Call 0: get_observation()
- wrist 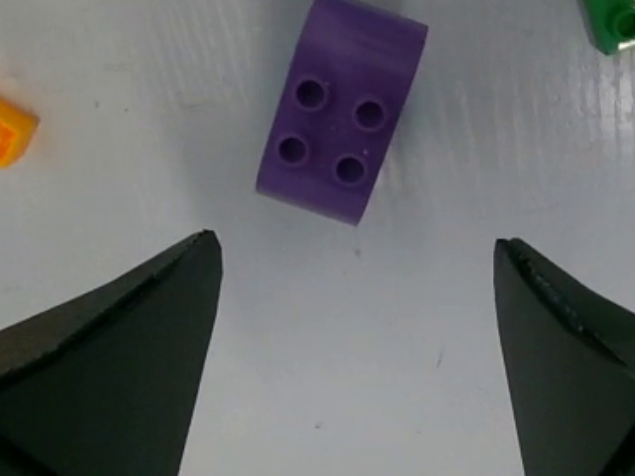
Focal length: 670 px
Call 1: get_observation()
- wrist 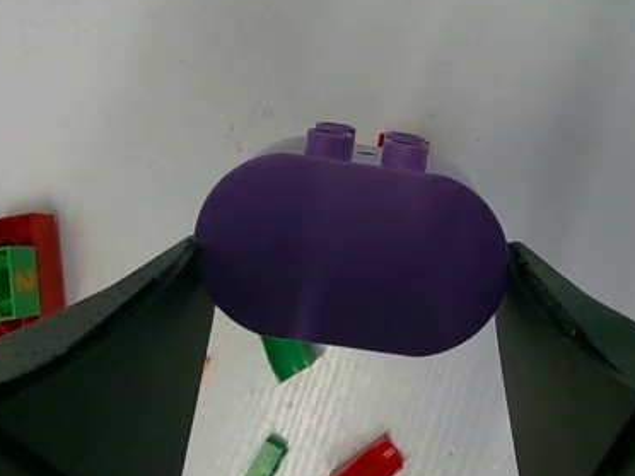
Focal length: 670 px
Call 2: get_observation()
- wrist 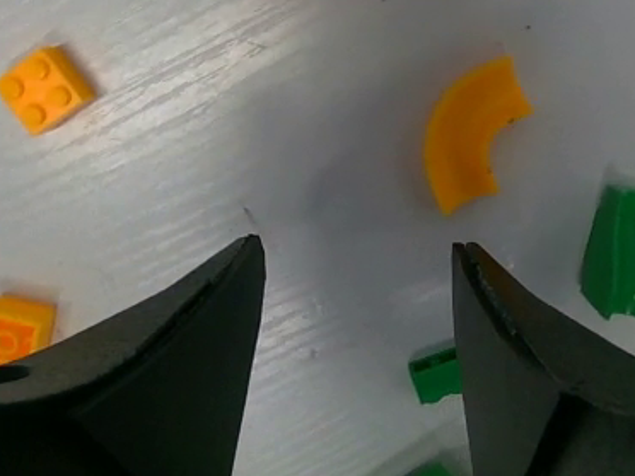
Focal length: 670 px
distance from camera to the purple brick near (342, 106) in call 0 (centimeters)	17.6
